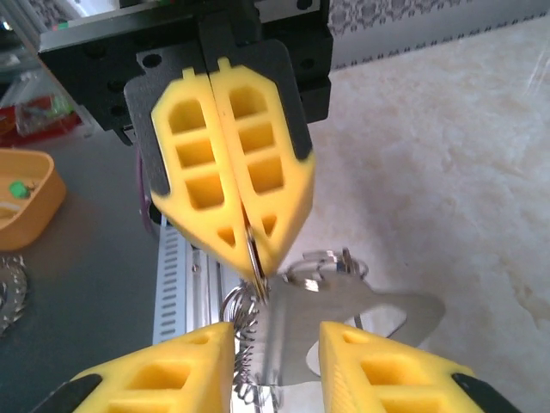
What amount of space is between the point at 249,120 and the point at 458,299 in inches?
13.60

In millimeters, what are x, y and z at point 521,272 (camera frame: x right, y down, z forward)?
(265, 67, 360)

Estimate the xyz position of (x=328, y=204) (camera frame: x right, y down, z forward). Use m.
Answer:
(0.073, -0.008, 0.463)

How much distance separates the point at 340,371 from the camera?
66 millimetres

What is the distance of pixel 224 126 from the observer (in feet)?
0.331

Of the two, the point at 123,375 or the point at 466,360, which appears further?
the point at 466,360

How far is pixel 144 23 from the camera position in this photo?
0.108 meters

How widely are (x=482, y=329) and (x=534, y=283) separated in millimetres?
81

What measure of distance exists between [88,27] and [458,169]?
1.541 ft

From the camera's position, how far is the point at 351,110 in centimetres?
58.0

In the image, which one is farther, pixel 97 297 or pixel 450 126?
pixel 450 126

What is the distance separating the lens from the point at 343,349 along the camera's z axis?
2.86 inches

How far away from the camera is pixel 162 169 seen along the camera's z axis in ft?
0.328

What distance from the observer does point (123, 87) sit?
0.124 metres

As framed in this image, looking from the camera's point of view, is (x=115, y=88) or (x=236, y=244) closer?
(x=236, y=244)

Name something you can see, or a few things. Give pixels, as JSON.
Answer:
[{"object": "keyring", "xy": [245, 323]}]

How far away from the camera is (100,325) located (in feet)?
1.343

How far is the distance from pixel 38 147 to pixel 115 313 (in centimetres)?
46.5
